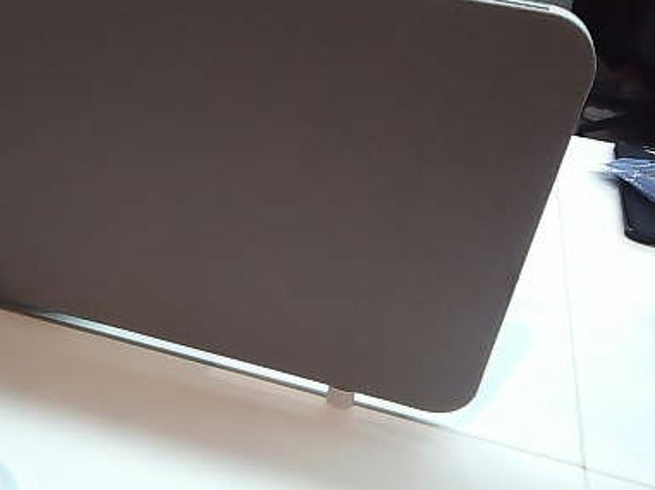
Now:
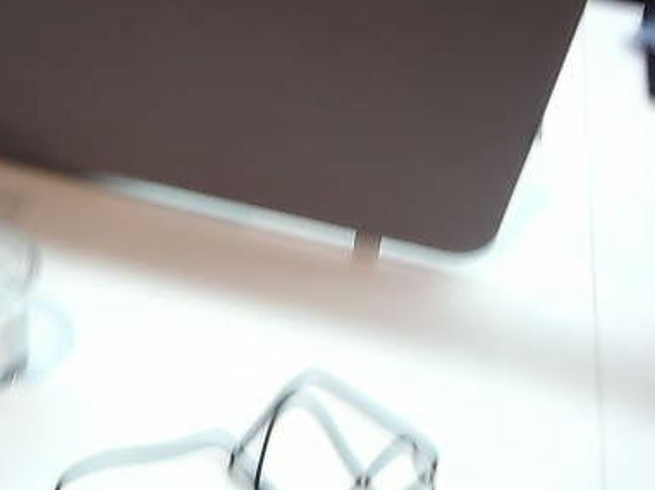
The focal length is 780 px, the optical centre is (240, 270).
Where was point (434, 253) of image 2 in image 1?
[410, 409]
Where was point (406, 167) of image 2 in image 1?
[381, 319]
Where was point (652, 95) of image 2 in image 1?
[628, 230]
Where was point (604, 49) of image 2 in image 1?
[578, 183]
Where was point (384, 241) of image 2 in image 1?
[357, 395]
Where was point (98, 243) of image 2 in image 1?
[52, 390]
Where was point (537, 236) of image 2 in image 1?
[519, 386]
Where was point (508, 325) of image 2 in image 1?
out of view
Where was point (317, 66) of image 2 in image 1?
[287, 215]
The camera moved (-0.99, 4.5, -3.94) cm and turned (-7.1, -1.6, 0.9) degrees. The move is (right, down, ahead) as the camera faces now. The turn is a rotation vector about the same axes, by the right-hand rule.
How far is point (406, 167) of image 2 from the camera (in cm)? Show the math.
Match in image 1: (381, 319)
Lens distortion: small
Corrected for the turn = (381, 319) rotated by (7.1, 1.6, -0.9) degrees = (404, 220)
Parallax in y = 220 - 167 = 53 px
Pixels from centre = 220 - 270 = -50 px
Depth = (focal length * move down - pixels from centre * move ahead) / parallax = (780 * 4.5 - (-50) * (-3.94)) / 53 = (3510 - 197) / 53 = 3313 / 53 = 62.5 cm
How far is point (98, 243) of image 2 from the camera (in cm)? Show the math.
Match in image 1: (52, 390)
Lens distortion: small
Corrected for the turn = (52, 390) rotated by (7.1, 1.6, -0.9) degrees = (78, 295)
Parallax in y = 295 - 243 = 52 px
Pixels from centre = 295 - 270 = 25 px
Depth = (focal length * move down - pixels from centre * move ahead) / parallax = (780 * 4.5 - 25 * (-3.94)) / 52 = (3510 - (-98.5)) / 52 = 3608.5 / 52 = 69.4 cm
